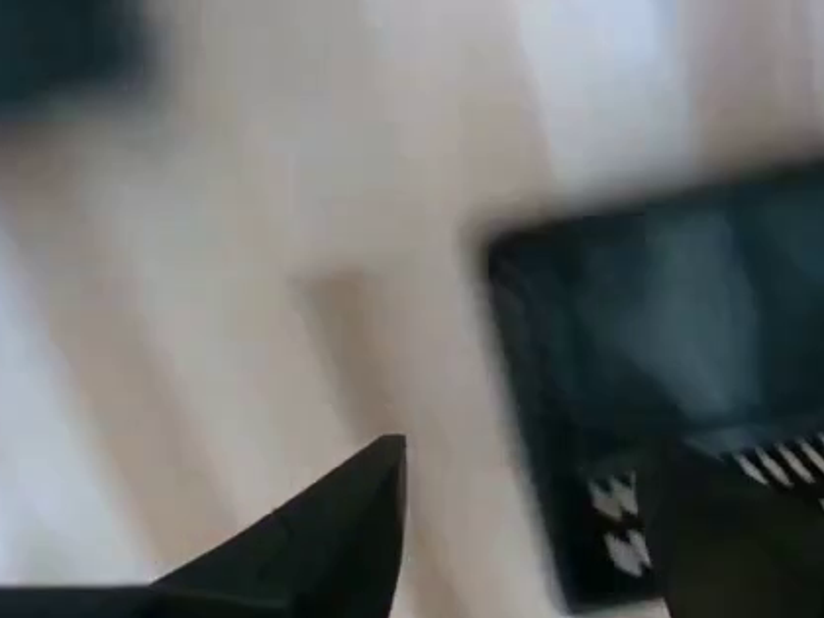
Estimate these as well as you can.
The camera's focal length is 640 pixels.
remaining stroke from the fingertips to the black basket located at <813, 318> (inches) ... 4
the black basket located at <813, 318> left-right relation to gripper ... right
